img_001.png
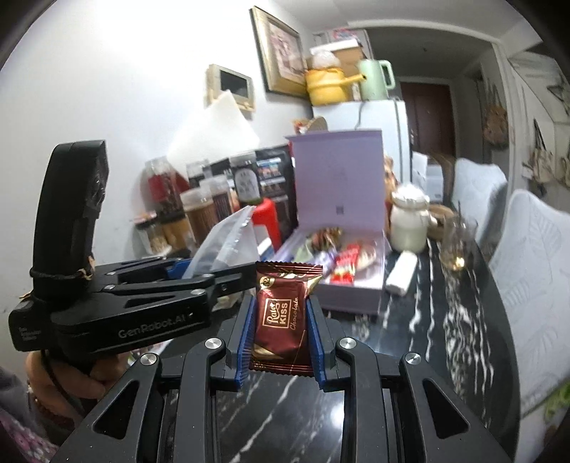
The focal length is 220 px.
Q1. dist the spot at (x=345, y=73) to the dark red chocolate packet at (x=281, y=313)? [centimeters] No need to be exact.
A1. about 138 centimeters

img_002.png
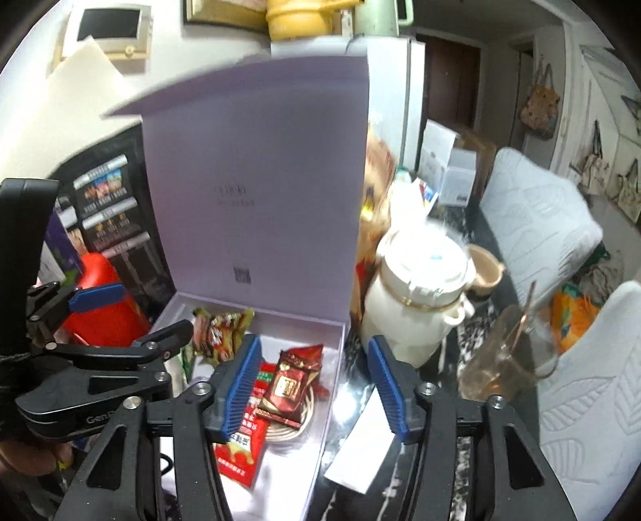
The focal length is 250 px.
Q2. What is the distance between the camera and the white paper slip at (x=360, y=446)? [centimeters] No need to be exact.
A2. about 18 centimeters

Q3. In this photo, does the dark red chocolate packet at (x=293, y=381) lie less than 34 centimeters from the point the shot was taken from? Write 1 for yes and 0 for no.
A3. 1

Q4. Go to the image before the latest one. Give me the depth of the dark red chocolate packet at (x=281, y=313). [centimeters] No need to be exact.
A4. about 11 centimeters

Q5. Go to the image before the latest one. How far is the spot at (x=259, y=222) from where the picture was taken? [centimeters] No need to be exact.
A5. about 47 centimeters

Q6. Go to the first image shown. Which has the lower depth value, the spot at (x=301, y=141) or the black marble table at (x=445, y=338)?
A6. the black marble table at (x=445, y=338)

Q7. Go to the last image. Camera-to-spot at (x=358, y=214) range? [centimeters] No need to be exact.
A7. about 19 centimeters

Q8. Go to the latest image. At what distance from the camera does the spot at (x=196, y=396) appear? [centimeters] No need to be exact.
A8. about 7 centimeters

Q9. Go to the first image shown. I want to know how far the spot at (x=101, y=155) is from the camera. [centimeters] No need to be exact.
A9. about 10 centimeters

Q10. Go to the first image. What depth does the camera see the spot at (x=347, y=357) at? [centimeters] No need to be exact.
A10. about 7 centimeters

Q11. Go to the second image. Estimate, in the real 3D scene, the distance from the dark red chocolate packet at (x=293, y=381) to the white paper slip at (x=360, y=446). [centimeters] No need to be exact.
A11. about 9 centimeters

